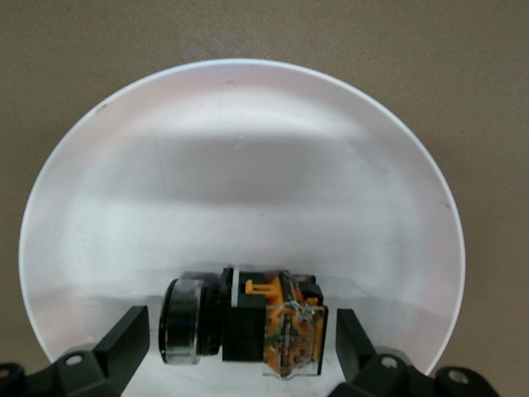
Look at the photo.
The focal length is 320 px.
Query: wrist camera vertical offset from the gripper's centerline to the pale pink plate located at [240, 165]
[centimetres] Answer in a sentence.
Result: Seen from the wrist camera, the pale pink plate located at [240, 165] sits off the gripper axis vertically, at 7.7 cm up.
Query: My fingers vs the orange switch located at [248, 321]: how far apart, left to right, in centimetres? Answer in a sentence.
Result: To be in line with the orange switch located at [248, 321], the fingertips should slide 0.3 cm to the right.
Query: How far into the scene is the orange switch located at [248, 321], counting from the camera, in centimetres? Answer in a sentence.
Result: The estimated depth of the orange switch located at [248, 321] from the camera is 12.8 cm.
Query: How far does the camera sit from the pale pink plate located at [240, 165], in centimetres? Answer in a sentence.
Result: The pale pink plate located at [240, 165] sits 13.8 cm from the camera.
